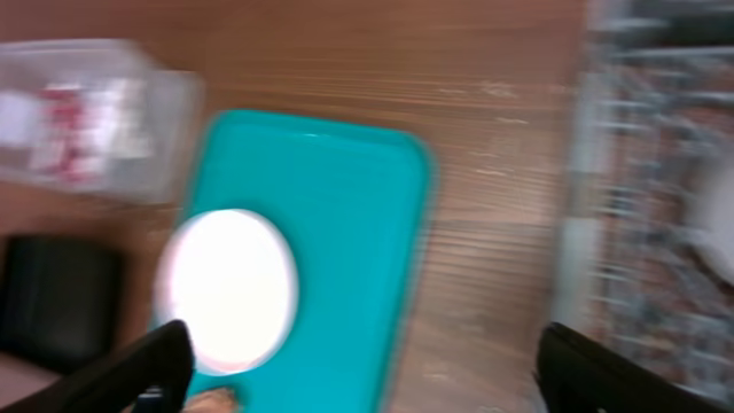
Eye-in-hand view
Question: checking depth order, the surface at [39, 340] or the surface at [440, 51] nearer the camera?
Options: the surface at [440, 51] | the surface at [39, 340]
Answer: the surface at [440, 51]

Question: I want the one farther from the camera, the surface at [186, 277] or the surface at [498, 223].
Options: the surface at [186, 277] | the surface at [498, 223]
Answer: the surface at [186, 277]

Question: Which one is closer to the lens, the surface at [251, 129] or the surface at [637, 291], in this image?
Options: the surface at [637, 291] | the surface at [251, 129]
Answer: the surface at [637, 291]

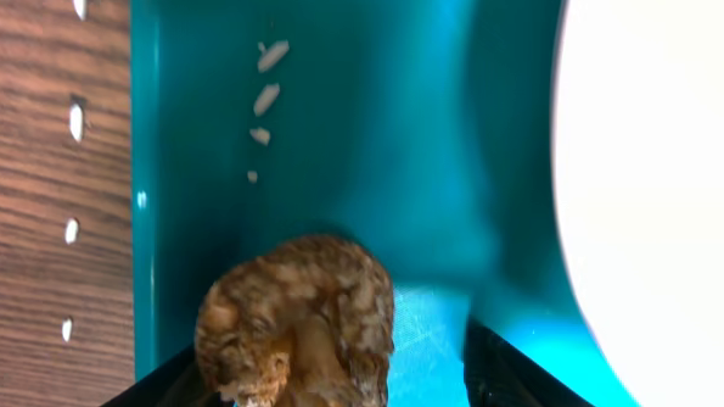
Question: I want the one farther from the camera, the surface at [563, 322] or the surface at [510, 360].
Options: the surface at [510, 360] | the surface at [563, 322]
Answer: the surface at [563, 322]

